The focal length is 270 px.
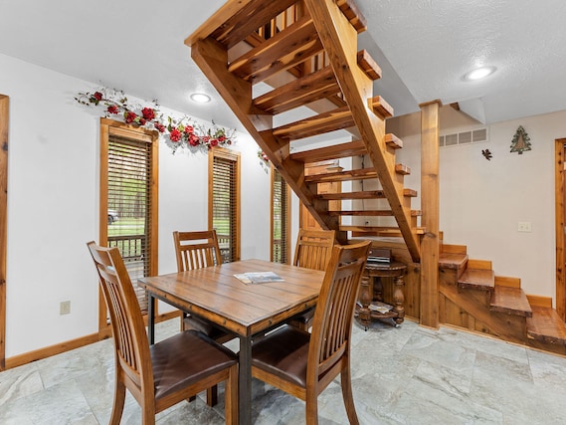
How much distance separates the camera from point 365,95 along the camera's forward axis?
178cm

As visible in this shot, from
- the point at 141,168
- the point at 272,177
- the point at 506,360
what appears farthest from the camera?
the point at 272,177

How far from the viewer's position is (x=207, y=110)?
3144mm

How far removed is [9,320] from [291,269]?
227 centimetres

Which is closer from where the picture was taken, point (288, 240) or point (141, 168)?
point (141, 168)

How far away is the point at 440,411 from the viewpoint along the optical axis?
1695 millimetres

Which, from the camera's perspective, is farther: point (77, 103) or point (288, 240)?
point (288, 240)

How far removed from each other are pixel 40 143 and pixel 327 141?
376 centimetres

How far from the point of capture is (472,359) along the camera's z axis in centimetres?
232

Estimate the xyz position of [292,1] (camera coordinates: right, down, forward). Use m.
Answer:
(0.05, -1.09, 1.41)

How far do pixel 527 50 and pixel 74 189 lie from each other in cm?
372

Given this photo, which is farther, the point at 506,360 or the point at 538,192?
the point at 538,192

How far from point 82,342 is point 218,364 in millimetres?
1915

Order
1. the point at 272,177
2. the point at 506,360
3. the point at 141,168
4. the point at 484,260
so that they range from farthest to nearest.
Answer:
the point at 272,177
the point at 484,260
the point at 141,168
the point at 506,360

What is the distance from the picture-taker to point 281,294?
1562 millimetres

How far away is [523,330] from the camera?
258cm

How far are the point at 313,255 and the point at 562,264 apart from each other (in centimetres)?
286

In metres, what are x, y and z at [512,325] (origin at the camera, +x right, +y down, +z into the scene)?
(2.13, 1.06, 2.62)

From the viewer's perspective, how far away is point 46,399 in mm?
1690

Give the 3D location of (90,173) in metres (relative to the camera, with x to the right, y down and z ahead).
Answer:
(-1.82, -0.36, 2.47)

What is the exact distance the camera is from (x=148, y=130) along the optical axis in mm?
2861

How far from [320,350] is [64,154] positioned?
263 cm

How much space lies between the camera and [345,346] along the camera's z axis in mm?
1491
